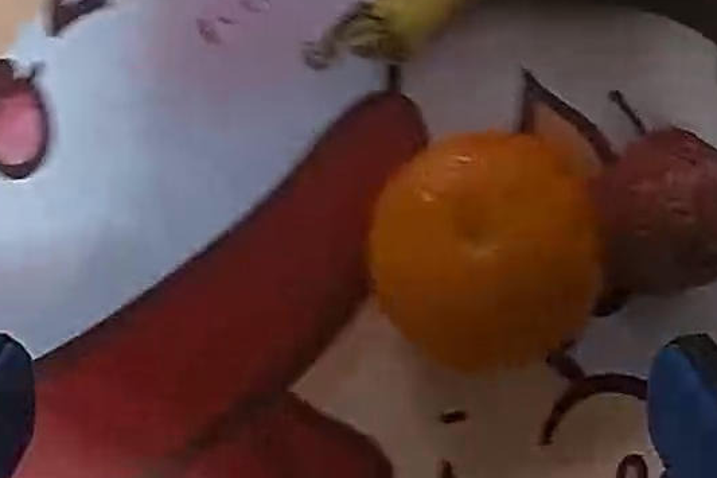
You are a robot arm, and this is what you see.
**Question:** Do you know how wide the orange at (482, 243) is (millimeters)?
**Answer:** 38

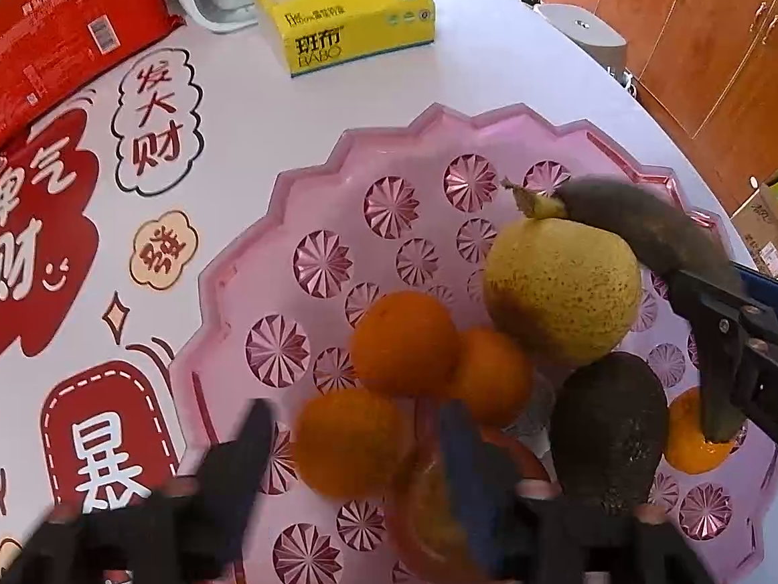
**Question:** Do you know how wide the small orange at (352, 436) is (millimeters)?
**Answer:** 44

